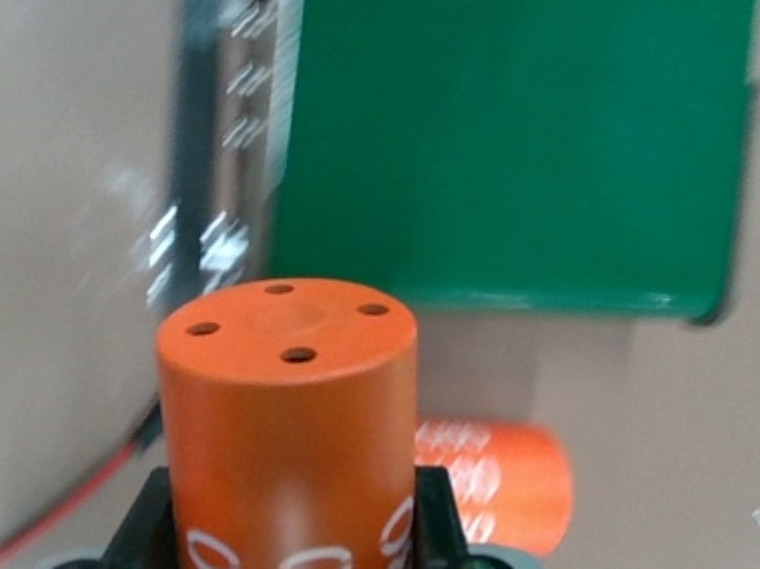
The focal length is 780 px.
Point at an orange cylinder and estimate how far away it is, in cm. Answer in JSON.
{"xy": [287, 375], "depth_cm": 11.0}
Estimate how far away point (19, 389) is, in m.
0.250
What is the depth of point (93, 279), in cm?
25.5
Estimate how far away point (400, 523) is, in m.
0.125
